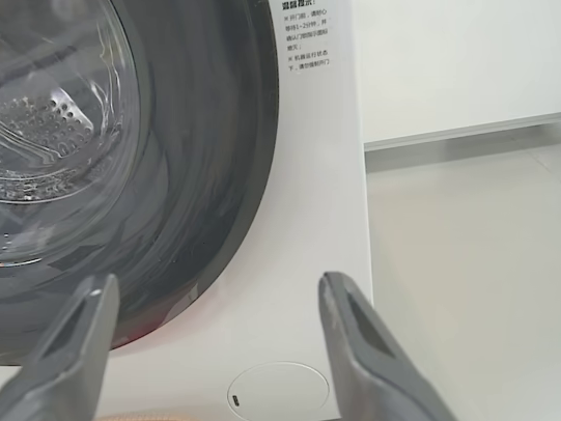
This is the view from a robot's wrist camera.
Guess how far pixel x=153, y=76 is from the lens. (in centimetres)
37.4 centimetres.
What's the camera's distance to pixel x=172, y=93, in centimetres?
37.7 centimetres.
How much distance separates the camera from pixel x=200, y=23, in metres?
0.352 metres.
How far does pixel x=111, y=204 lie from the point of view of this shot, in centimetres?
42.5 centimetres.
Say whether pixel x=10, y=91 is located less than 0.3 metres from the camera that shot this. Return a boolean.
False
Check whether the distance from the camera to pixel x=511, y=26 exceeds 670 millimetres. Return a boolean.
True
